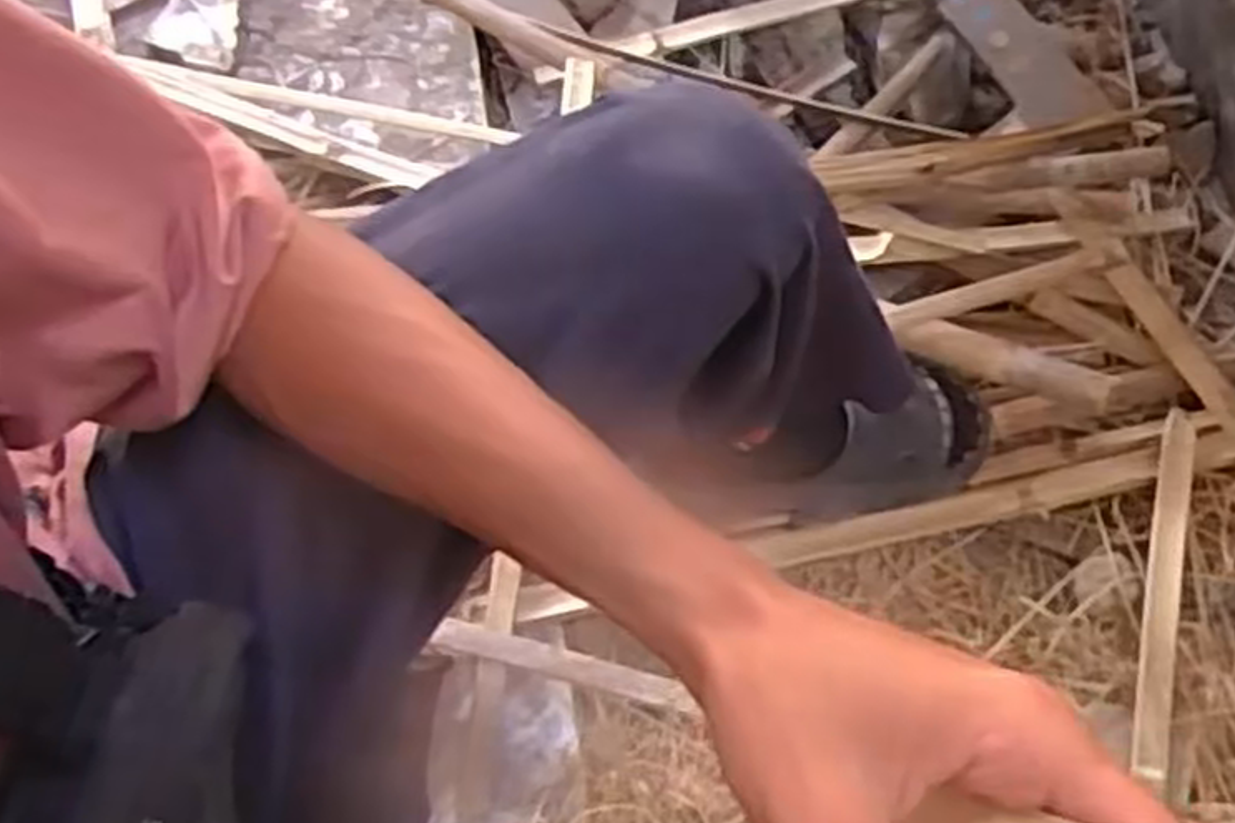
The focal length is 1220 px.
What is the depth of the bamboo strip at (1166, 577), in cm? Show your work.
Edge pixels: (1178, 410), (1147, 781)
Real size ≈ 29.1 cm
Apparent size = sqrt((1178 - 1147)^2 + (781 - 410)^2) = 372 px
Distance = focal length * real size / apparent size = 1220 * 29.1 / 372 = 95.4 cm
